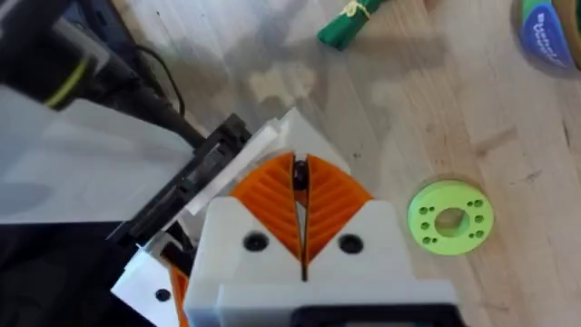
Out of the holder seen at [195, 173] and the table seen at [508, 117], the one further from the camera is the table.
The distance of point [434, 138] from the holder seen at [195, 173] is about 28 centimetres.
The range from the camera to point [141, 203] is 19 centimetres.
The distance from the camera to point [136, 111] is 20 centimetres.
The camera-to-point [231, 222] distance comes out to 15 centimetres.
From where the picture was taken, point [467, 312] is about 43 centimetres away.
